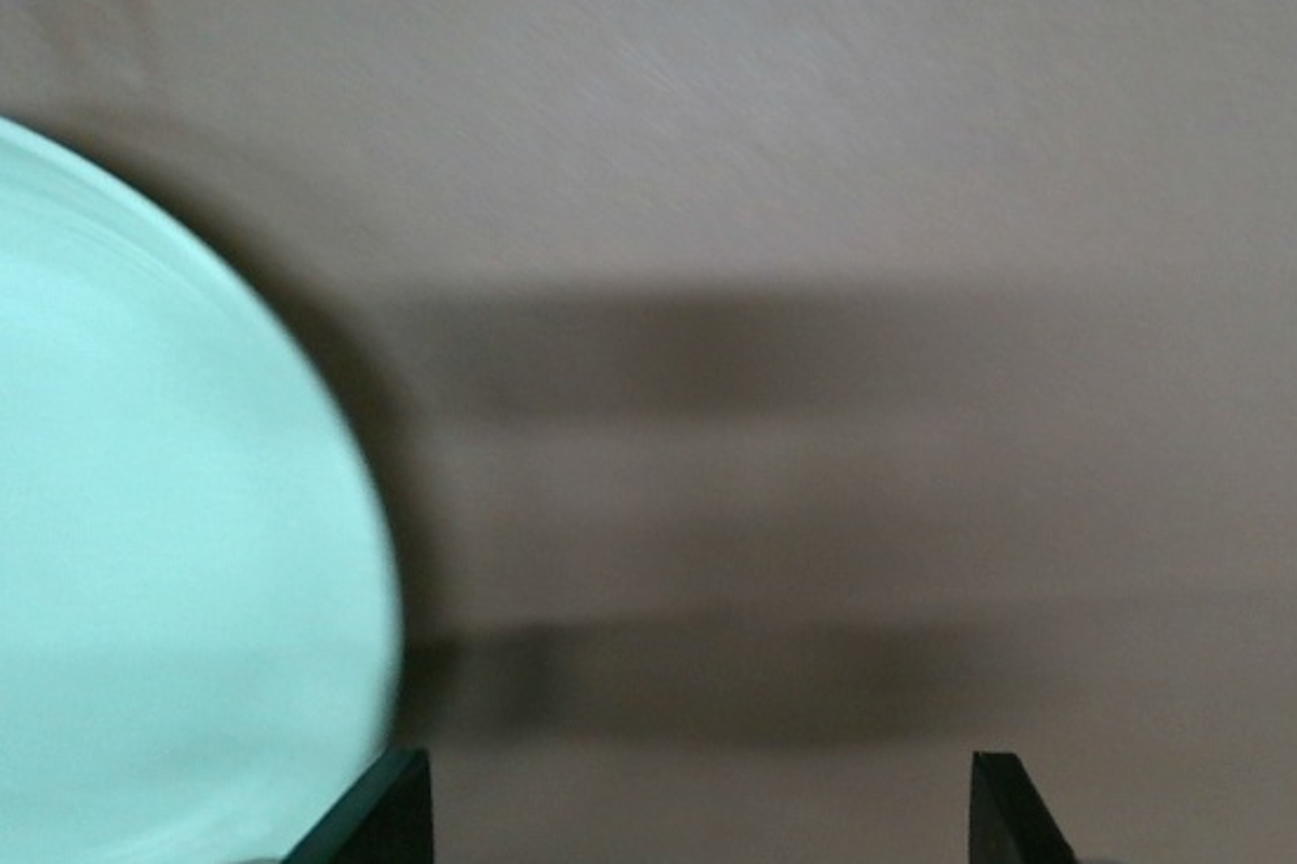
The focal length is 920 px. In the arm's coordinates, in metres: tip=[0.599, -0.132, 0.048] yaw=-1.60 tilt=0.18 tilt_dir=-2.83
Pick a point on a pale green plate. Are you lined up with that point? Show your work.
Pale green plate: pixel (168, 559)
Going straight down, the gripper lands at: (702, 627)
Error right in the image: about -0.117 m
Error up in the image: about 0.026 m
Image right, in the arm's axes = (cos(yaw), sin(yaw)) = (cos(-1.60), sin(-1.60)) = (-0.029, -1.000)
Image up, in the arm's axes = (-sin(yaw), cos(yaw)) = (1.000, -0.029)
Move = error right * image right + error up * image up = -0.117 * (-0.029, -1.000) + 0.026 * (1.000, -0.029) = (0.029, 0.116) m
New position = tip + move = (0.599, -0.132) + (0.029, 0.116) = (0.628, -0.016) m
Length of the move = sqrt(0.029^2 + 0.116^2) = 0.120 m
Lined up (within 0.02 m)? 0.120 >= 0.02, so no
